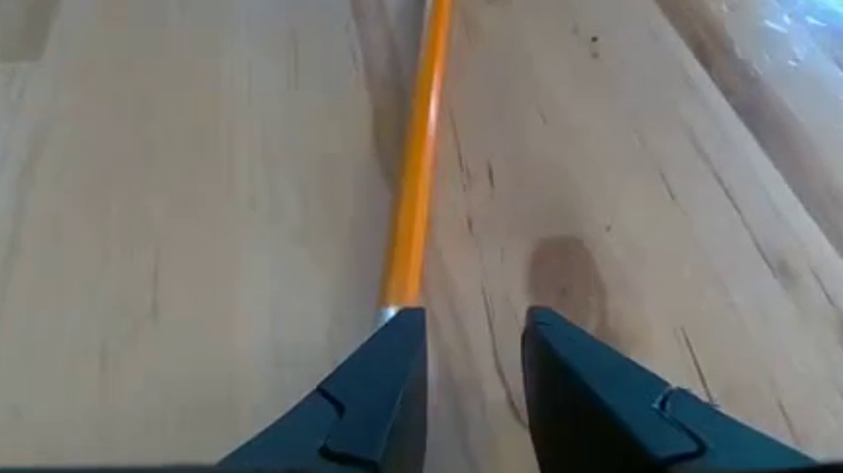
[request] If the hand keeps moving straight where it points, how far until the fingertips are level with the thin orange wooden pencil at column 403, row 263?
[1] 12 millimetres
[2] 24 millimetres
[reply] [2] 24 millimetres
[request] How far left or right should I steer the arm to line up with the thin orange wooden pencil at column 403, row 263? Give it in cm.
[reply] Left: 1.5 centimetres
